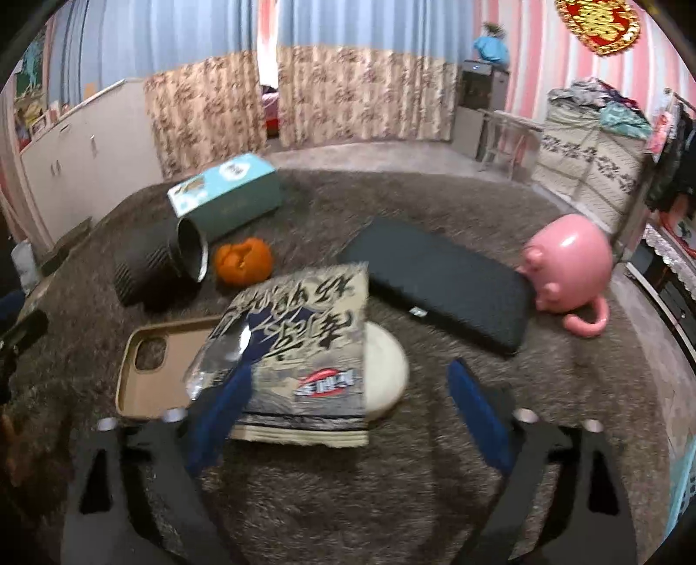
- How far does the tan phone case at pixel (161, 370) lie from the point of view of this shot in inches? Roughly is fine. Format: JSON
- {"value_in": 6}
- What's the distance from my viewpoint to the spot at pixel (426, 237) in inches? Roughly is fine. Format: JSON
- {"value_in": 9}
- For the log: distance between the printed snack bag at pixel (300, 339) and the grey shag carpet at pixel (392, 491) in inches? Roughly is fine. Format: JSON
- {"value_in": 4}
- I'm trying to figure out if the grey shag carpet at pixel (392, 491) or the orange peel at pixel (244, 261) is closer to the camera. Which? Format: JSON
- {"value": "grey shag carpet"}
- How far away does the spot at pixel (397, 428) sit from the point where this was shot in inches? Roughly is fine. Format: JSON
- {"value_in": 5}
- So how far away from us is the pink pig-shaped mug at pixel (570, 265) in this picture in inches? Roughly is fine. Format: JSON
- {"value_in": 6}
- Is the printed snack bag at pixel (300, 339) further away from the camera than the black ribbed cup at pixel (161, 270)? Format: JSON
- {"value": false}
